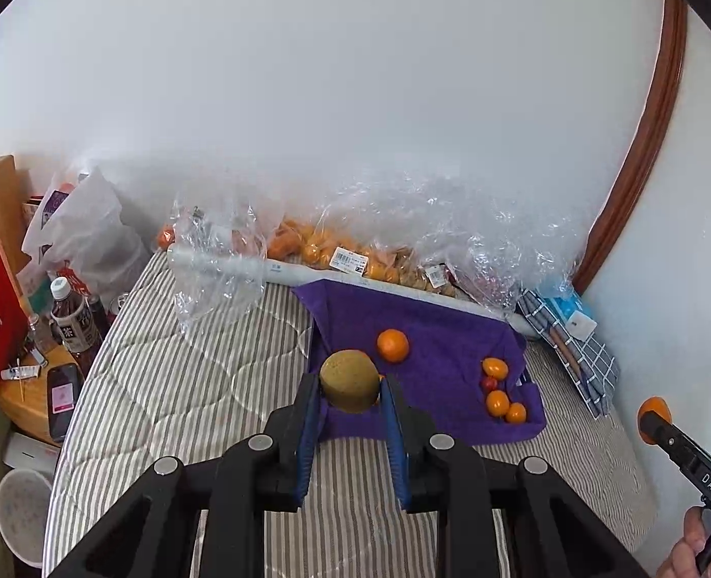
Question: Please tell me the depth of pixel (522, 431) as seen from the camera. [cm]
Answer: 33.4 cm.

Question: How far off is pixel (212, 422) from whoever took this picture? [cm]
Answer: 27.1 cm.

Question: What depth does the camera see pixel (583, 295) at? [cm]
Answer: 70.2 cm.

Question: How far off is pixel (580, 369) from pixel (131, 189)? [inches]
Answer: 36.2 in.

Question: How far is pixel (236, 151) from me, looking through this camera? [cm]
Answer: 47.8 cm.

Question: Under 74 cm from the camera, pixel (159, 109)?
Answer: Yes.

